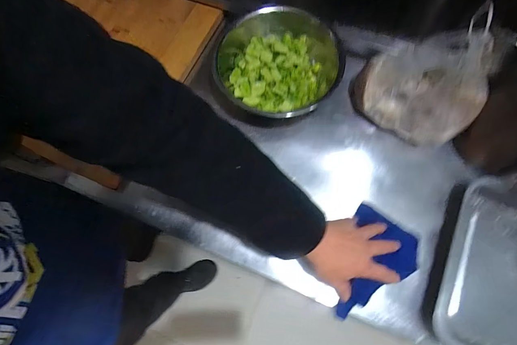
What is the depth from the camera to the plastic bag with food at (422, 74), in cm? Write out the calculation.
Edge pixels: (353, 106), (493, 41)
Real span across the line of sight ~ 27.5 cm
Span in the image = sqrt((493 - 353)**2 + (106 - 41)**2) = 154 px
Focal length ~ 280 px
Depth = focal length * real span / span in the image = 280 * 27.5 / 154 = 50.0 cm
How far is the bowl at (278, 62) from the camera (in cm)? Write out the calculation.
Edge pixels: (213, 62), (344, 62)
Real span across the line of sight ~ 28.2 cm
Span in the image = 344 - 213 = 131 px
Depth = focal length * real span / span in the image = 280 * 28.2 / 131 = 60.3 cm
